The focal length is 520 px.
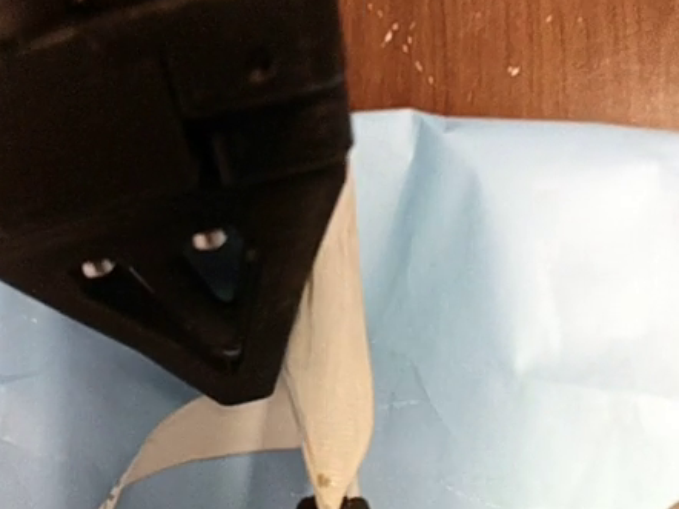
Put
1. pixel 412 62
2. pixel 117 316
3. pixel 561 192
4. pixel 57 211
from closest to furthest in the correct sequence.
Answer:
pixel 57 211 → pixel 117 316 → pixel 561 192 → pixel 412 62

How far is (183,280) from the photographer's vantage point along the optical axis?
0.106 metres

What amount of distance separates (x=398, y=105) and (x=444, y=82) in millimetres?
20

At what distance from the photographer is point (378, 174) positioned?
17.8cm

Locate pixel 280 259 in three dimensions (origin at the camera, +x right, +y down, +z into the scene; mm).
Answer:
(-10, 1, 88)

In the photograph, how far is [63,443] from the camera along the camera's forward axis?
0.597ft

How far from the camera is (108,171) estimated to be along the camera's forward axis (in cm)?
6.4

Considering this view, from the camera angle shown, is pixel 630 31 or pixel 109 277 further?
pixel 630 31

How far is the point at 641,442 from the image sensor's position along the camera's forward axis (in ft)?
0.481

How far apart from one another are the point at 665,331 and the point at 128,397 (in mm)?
195

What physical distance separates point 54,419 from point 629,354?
221 mm

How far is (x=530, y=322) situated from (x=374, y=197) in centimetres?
6.7

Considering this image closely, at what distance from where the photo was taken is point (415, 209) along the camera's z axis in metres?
0.174

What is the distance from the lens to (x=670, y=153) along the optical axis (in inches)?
6.22

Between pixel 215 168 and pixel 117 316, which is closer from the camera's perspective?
pixel 215 168

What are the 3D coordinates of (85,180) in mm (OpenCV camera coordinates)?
(-35, -10, 64)

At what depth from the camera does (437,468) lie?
156 mm

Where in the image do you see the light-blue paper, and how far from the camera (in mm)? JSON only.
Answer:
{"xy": [559, 269], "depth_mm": 160}
